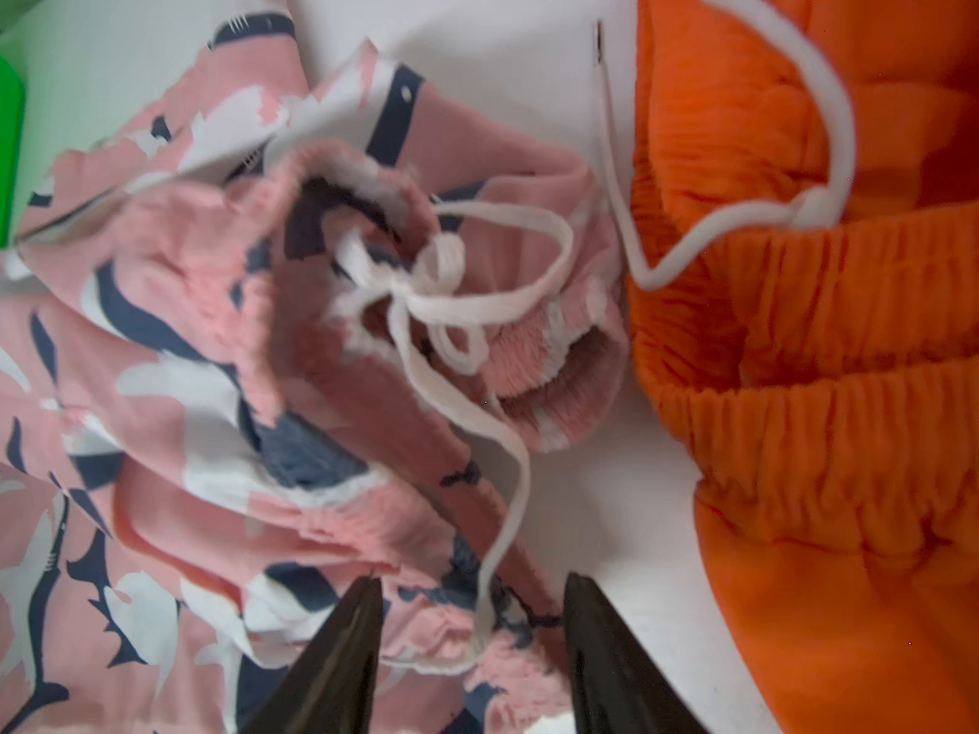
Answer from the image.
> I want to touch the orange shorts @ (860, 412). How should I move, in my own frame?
8.9 centimetres to the right / 3.8 centimetres up / 1.7 centimetres forward
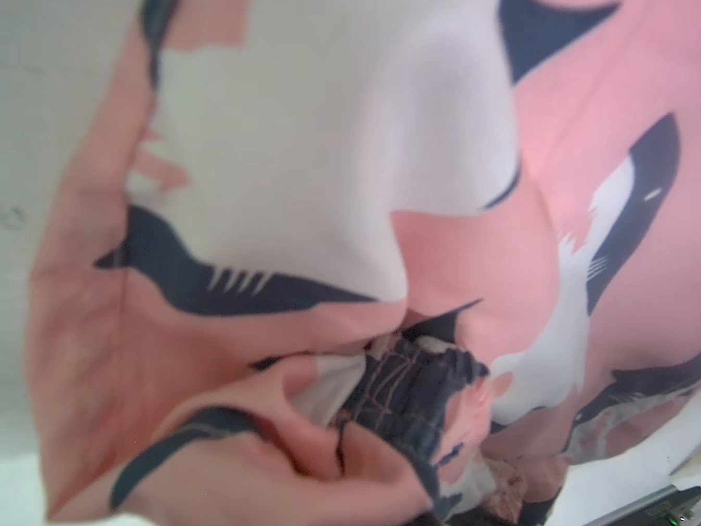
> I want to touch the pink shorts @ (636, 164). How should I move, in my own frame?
9.3 centimetres to the right / 6.4 centimetres up / 4.1 centimetres forward
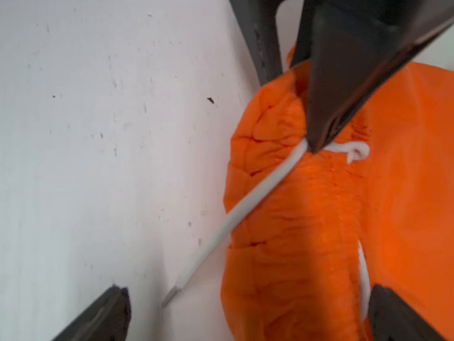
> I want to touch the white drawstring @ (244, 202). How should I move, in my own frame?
0.0 centimetres to the left / 1.3 centimetres up / 3.4 centimetres forward
